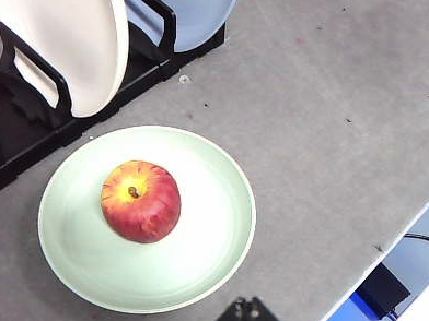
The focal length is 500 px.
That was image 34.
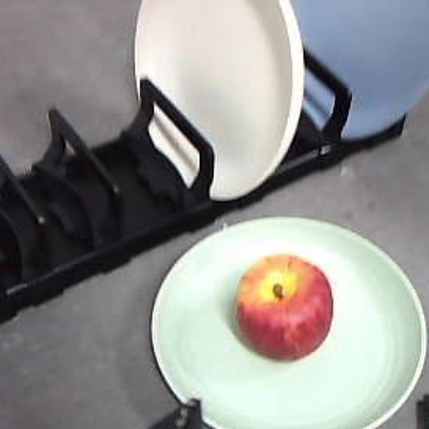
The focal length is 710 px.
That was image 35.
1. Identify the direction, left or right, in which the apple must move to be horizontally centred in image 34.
right
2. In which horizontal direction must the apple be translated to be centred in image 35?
left
